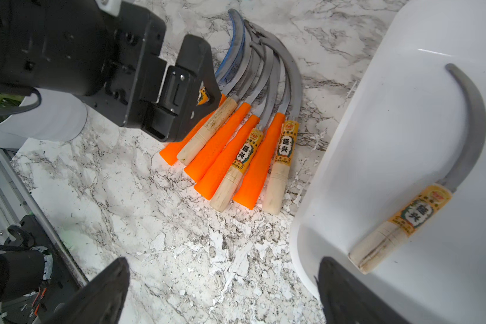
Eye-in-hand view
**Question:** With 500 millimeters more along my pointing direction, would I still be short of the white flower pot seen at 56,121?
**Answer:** no

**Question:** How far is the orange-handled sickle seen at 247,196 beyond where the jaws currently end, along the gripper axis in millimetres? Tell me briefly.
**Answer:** Roughly 165 millimeters ahead of the tips.

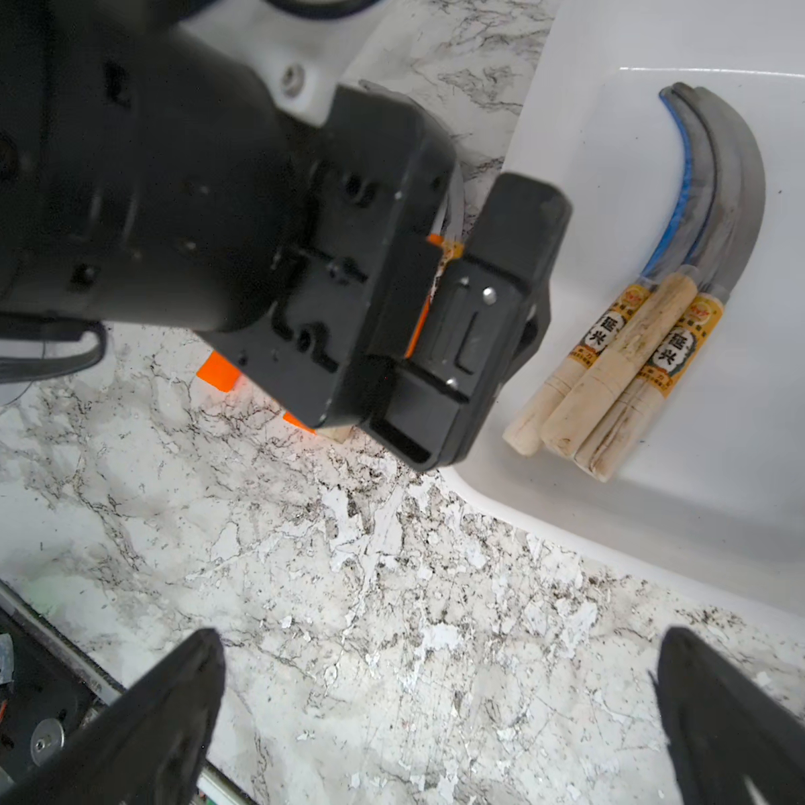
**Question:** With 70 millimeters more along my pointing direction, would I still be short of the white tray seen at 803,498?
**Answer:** yes

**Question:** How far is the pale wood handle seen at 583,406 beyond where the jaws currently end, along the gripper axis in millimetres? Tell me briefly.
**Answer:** Roughly 176 millimeters ahead of the tips.

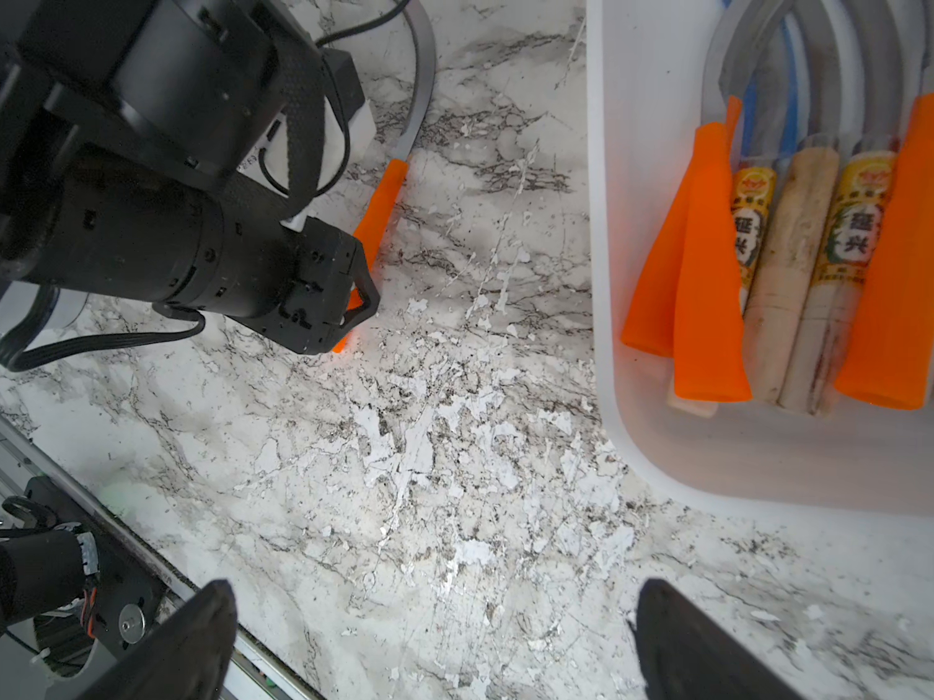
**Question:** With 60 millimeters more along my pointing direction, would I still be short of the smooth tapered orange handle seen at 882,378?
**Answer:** yes

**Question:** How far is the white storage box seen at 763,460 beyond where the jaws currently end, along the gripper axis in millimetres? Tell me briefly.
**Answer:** Roughly 121 millimeters ahead of the tips.

